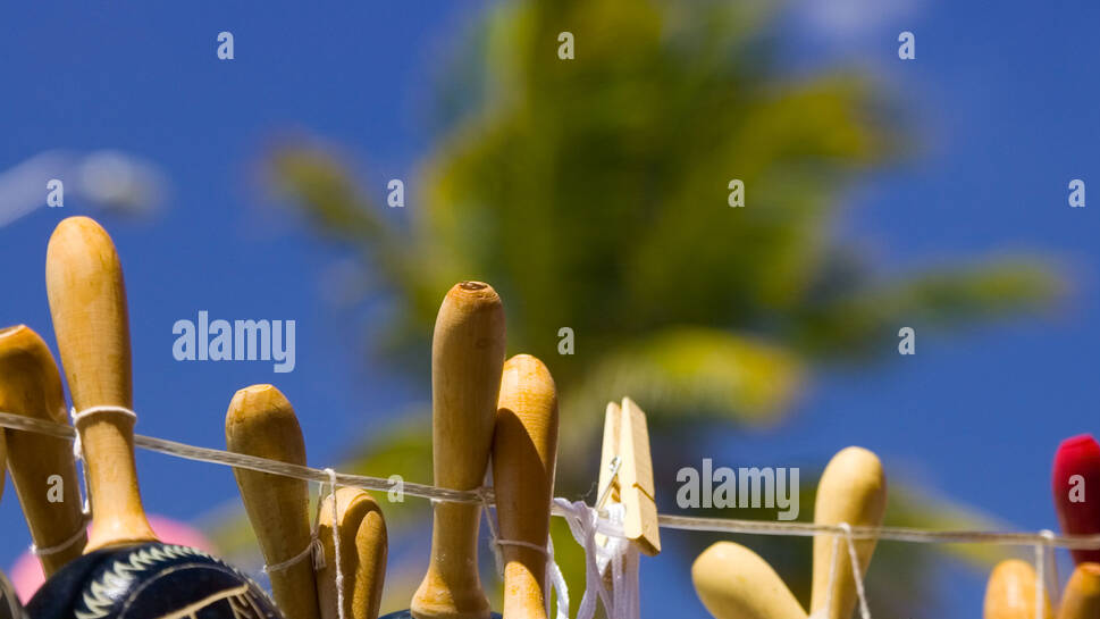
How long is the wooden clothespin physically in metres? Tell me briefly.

Around 0.07m, longest side.

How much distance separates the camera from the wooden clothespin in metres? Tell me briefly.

About 1.25m from the camera.

